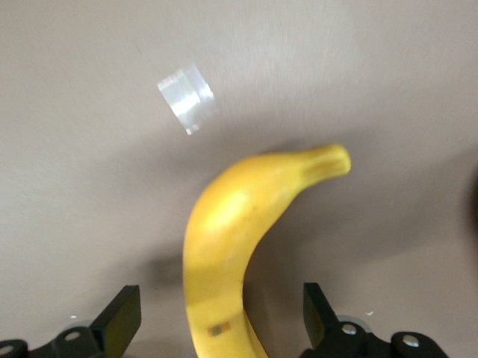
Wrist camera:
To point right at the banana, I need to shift 1.1 cm right and 5.4 cm up.
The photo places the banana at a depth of 13.5 cm.
